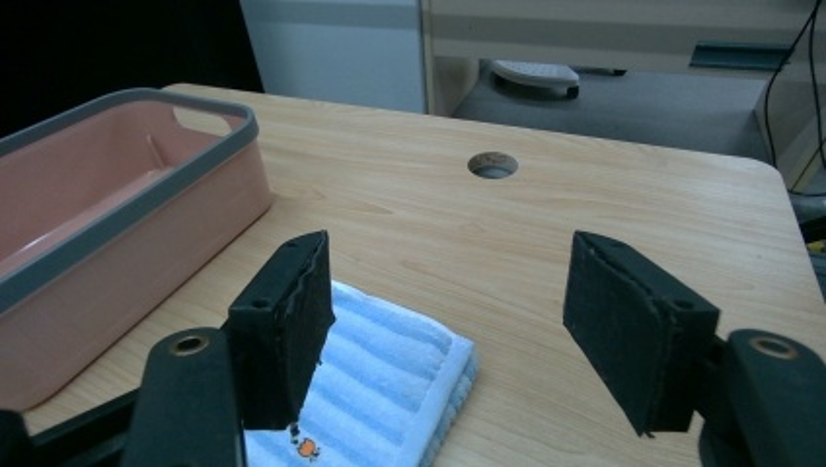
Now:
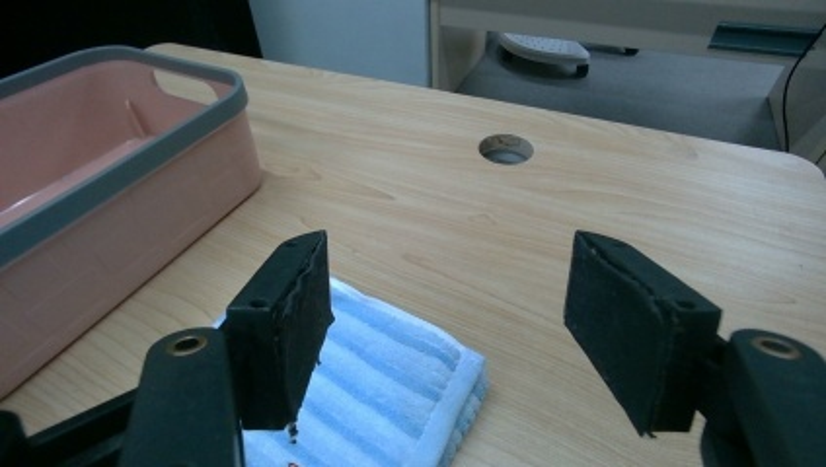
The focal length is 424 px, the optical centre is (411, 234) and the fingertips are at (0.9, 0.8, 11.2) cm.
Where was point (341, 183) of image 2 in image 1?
[343, 202]
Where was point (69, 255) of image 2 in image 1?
[108, 268]
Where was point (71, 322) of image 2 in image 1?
[107, 328]
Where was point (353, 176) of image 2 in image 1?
[354, 194]
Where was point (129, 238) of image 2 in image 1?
[157, 254]
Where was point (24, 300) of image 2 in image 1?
[71, 307]
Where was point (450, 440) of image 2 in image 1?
[445, 414]
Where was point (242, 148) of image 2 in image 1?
[254, 174]
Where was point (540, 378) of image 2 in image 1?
[525, 361]
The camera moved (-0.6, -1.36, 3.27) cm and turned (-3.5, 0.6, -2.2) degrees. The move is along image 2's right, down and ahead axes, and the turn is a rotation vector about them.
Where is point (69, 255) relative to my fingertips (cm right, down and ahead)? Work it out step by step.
In image 1: (108, 268)
Lens distortion: small
With the camera's turn undone = (108, 268) rotated by (3.5, -0.6, 2.2) degrees = (101, 230)
Parallax in x = 101 − 69 = 32 px
Pixels from centre = 101 − 411 = -310 px
Depth = (focal length × move right − pixels from centre × move ahead) / parallax = (424 × (-0.6) − (-310) × 3.27) / 32 = (-254.4 − (-1013.7)) / 32 = 759.3 / 32 = 23.7 cm
Right of the camera ≈ -19.4 cm
Down from the camera ≈ 1.2 cm
Offset = (right, down, depth) − fingertips = (-19.4, 1.2, 23.7) − (0.9, 0.8, 11.2) = (-20.3, 0.4, 12.5) cm
Is that point where the fingertips would close? no
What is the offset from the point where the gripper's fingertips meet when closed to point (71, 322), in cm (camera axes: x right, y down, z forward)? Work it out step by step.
In image 1: (107, 328)
Lens distortion: small
With the camera's turn undone = (107, 328) rotated by (3.5, -0.6, 2.2) degrees = (101, 290)
Parallax in y = 290 − 322 = -32 px
Pixels from centre = 290 − 234 = 56 px
Depth = (focal length × move down − pixels from centre × move ahead) / parallax = (424 × (-1.36) − 56 × 3.27) / (-32) = (-576.64 − 183.12) / (-32) = -759.76 / (-32) = 23.7 cm
Right of the camera ≈ -19.2 cm
Down from the camera ≈ 5.0 cm
Offset = (right, down, depth) − fingertips = (-19.2, 5.0, 23.7) − (0.9, 0.8, 11.2) = (-20.1, 4.2, 12.5) cm
Is that point where the fingertips would close? no
